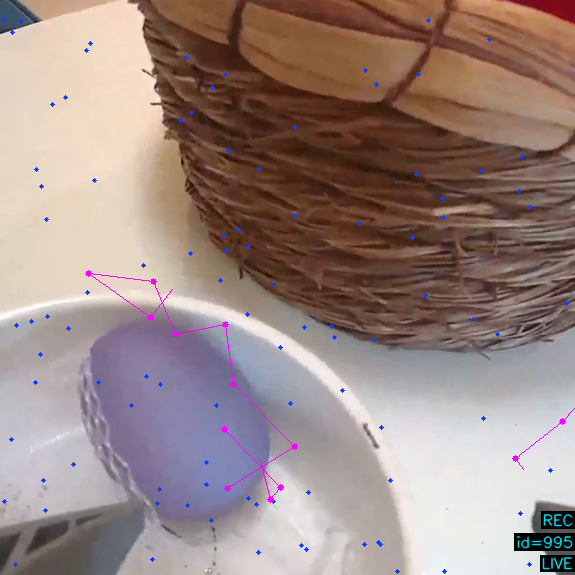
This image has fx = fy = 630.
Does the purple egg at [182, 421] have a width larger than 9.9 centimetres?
No

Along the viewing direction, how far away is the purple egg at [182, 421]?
14 centimetres

